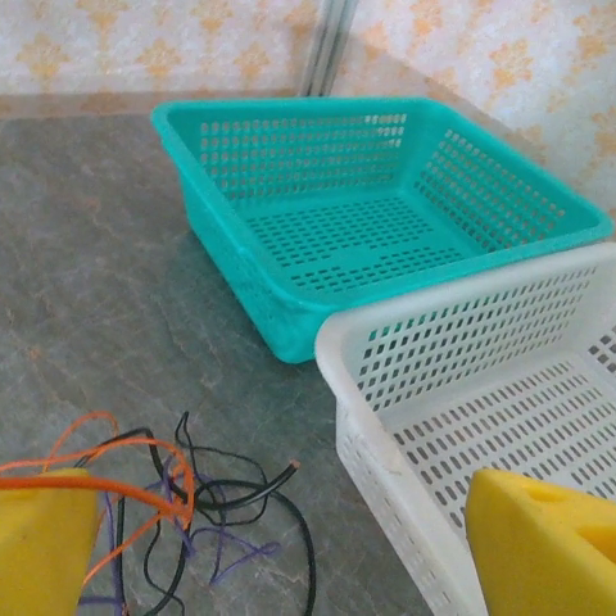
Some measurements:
Does the TCP fall short of the white basket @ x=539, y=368 after 9.6 inches along its heading? (Y/N) -> Y
Determine the left-right offset of the white basket from the fingertips. I need it in inches. -> right: 9.0 inches
